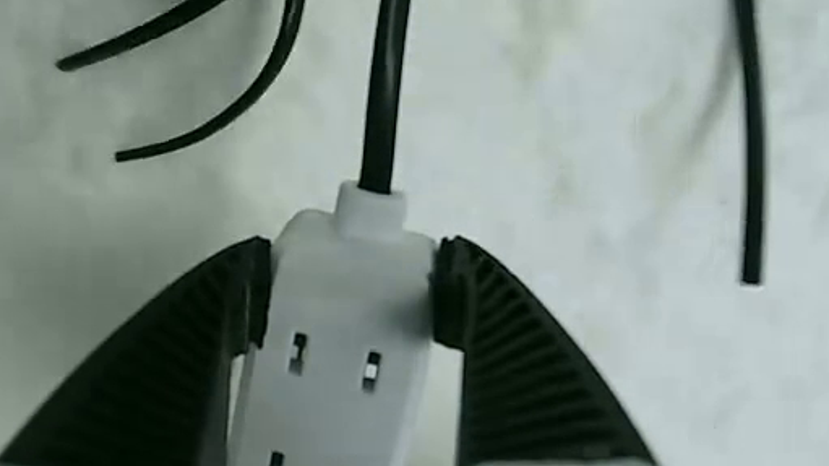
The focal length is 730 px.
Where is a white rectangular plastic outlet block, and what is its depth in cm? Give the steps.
Pixel: (330, 392)
Edges: (266, 335), (424, 373)
Apparent span = √((424 − 266)² + (373 − 335)²) = 163 px
Real span ≈ 2.9 cm
Distance = focal length × real span ÷ apparent span = 730 × 2.9 ÷ 163 = 13.0 cm
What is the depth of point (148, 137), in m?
0.217
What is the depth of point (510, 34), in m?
0.195
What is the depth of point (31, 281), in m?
0.240
